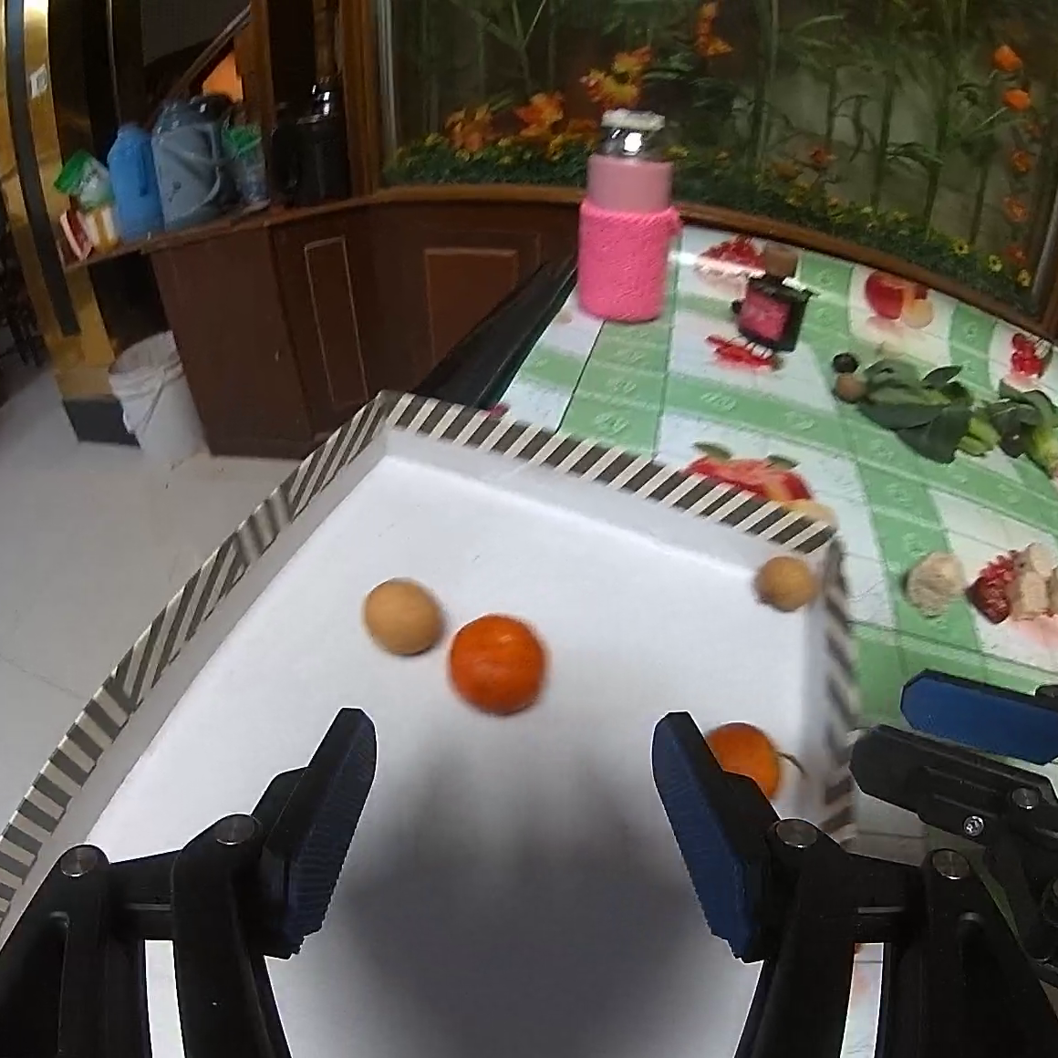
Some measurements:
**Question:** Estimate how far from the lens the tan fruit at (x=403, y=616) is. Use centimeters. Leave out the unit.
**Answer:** 18.9

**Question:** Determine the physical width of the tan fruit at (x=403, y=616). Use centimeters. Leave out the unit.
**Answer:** 2.7

